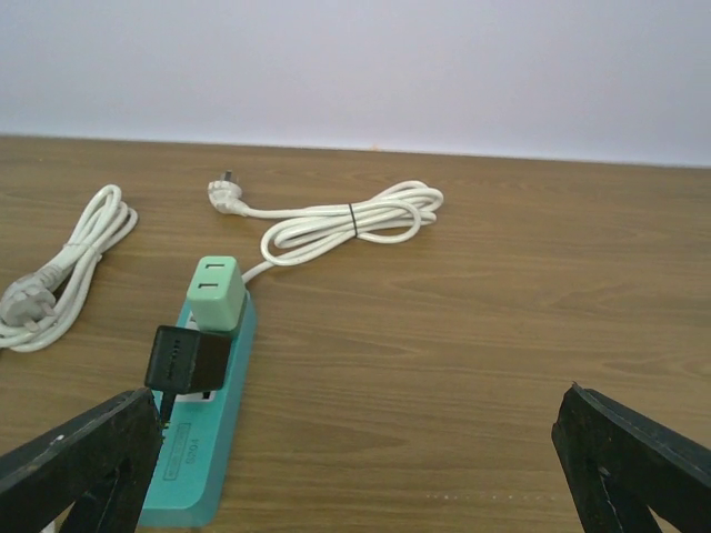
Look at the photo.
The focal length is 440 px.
(1) The point at (187,509) or the point at (312,432): which one is farther away from the camera? Tell me briefly.
Solution: It would be the point at (312,432).
(2) What's the distance to the point at (640,238) from the camera position? Tell me briefly.
Solution: I'd say 43.0 cm.
(3) Is the point at (17,440) nearer the camera than the point at (67,58), or is it the reverse? Tell me briefly.
Solution: The nearer one is the point at (17,440).
(4) Is it the point at (127,381) or the point at (576,254) that's closer to the camera? Tell me briefly.
Solution: The point at (127,381) is nearer the lens.
(5) Distance of the point at (187,509) relative to the point at (576,254)? Tell me briefly.
Solution: Looks like 37.7 cm.
